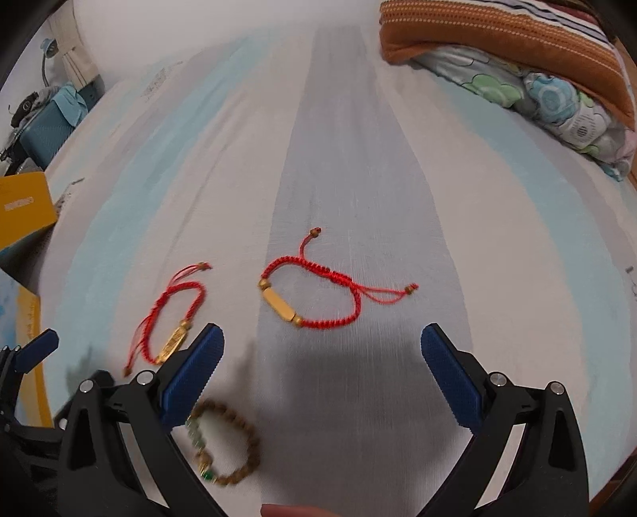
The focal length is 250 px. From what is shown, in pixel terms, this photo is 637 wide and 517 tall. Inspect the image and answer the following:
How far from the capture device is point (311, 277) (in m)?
0.173

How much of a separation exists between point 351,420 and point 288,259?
4.68 inches

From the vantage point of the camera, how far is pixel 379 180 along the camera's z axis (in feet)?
0.734

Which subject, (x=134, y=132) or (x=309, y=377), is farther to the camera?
(x=134, y=132)

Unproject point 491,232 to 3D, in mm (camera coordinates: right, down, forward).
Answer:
(154, -25, 188)

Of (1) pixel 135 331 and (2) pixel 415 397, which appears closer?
(2) pixel 415 397

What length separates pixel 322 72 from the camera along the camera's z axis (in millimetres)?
400

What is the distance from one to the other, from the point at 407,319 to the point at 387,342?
2.1 cm

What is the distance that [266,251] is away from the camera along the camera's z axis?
0.608ft

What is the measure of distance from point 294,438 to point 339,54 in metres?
0.715

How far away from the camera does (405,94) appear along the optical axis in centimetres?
34.5

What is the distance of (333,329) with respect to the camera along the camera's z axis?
15.4cm

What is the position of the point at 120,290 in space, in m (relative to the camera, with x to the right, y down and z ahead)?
(-0.195, 0.030, 0.172)

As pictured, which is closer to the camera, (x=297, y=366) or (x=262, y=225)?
(x=297, y=366)

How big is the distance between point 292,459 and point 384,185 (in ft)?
0.767

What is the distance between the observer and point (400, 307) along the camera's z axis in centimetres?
15.9

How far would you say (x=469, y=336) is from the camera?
14.5 centimetres
